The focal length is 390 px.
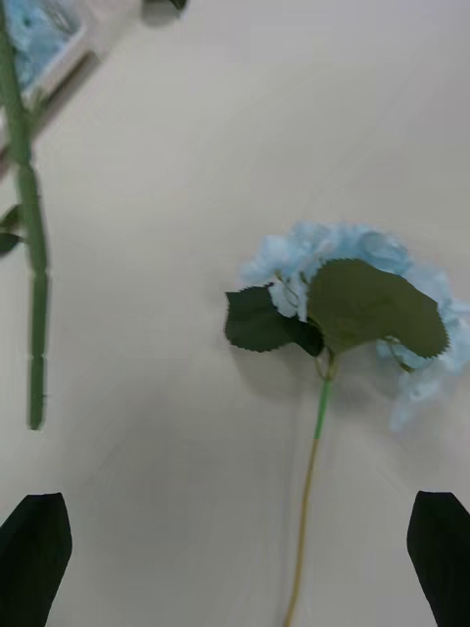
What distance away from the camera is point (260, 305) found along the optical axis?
331 millimetres

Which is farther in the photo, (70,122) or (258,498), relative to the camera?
(70,122)

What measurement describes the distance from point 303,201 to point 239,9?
0.324 m

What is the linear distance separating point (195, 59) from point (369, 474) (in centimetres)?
52.2

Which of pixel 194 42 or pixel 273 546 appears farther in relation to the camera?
pixel 194 42

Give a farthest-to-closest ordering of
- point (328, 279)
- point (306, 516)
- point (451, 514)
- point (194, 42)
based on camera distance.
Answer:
point (194, 42), point (306, 516), point (328, 279), point (451, 514)

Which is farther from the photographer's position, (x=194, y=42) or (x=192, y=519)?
(x=194, y=42)

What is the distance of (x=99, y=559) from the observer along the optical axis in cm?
32.7

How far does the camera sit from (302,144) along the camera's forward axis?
39.0cm

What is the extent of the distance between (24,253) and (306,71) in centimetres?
40.6

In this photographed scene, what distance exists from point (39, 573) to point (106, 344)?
1.069ft

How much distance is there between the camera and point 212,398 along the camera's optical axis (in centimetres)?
33.7

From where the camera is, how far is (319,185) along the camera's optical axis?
1.204 feet

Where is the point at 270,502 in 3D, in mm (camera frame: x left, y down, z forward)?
(-31, 143, 293)

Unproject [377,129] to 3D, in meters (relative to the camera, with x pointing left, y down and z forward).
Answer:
(-0.141, -0.177, 0.364)

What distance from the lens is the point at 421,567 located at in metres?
0.090

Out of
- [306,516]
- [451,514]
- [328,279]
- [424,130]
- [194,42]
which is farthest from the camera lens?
[194,42]

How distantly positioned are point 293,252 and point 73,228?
0.328 m

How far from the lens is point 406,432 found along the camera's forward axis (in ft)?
0.901

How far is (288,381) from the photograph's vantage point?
31.8 cm

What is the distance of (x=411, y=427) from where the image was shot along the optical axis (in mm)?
275

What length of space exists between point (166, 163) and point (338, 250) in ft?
0.928

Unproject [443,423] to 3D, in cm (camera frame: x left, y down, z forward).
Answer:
(-15.0, 7.6, 26.8)
